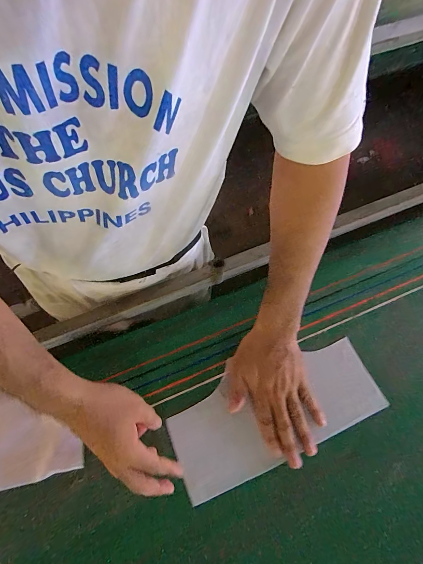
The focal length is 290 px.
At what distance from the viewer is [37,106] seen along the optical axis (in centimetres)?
17.8

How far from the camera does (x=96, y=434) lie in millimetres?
319

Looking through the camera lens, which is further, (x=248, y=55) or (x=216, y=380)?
(x=216, y=380)

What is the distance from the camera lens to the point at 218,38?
0.183 m

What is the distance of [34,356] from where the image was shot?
30.6 centimetres

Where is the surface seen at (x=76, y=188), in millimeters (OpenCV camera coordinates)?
(-118, -82, 259)

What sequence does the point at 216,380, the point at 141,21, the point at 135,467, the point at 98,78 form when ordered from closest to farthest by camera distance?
the point at 141,21 < the point at 98,78 < the point at 135,467 < the point at 216,380

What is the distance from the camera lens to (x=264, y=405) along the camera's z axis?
0.419m

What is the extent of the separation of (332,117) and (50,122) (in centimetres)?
22.8

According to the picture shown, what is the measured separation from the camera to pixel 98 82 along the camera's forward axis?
0.182 meters

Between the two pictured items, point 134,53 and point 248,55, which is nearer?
point 134,53

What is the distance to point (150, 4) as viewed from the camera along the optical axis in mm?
155

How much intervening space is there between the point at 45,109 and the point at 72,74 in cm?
2.7

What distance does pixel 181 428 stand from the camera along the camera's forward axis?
0.427 meters

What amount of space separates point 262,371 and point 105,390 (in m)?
0.209

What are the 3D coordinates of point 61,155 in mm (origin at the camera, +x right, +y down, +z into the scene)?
(-111, -94, 219)

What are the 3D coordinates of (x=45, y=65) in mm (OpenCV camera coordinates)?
(-91, -119, 162)

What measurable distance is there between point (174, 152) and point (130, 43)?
3.56 inches

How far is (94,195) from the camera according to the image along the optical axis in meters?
0.274

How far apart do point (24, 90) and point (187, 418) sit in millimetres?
413

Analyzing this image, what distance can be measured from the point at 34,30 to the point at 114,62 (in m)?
0.042

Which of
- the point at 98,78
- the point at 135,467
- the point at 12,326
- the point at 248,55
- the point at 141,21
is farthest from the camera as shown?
the point at 135,467

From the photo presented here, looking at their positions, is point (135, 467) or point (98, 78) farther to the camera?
point (135, 467)
